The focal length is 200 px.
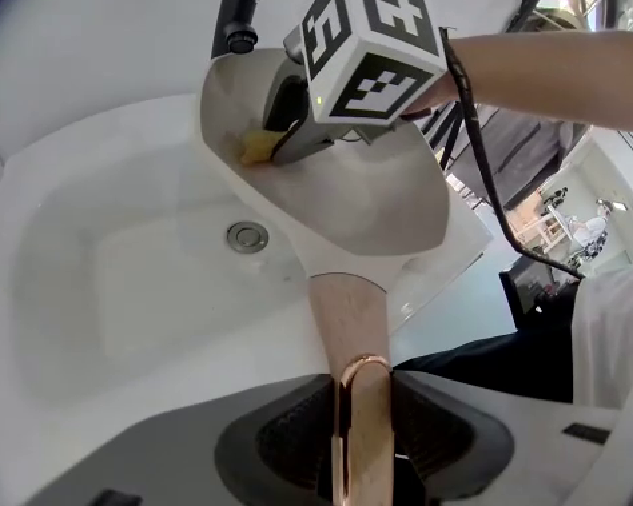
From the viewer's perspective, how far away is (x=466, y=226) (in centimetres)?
29.9

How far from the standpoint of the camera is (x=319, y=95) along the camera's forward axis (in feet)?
0.357

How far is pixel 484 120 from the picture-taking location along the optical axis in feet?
1.626

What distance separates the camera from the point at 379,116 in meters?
0.126

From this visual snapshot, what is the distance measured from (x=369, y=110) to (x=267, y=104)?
0.467 feet

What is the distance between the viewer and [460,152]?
0.619 meters

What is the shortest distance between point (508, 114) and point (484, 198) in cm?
31.9

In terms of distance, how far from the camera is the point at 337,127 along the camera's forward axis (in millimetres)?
153

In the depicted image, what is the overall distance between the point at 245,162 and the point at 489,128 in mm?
794

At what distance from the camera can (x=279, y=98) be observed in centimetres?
18.7

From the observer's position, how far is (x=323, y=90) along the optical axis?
0.103 meters

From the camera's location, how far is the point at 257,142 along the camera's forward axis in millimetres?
207

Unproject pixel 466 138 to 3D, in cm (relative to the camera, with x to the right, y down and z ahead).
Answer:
(54.0, -45.8, 57.8)

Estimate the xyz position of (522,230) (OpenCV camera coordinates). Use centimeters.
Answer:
(272.2, -38.7, 183.3)

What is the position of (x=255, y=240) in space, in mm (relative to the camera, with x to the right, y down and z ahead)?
(-87, -18, 291)
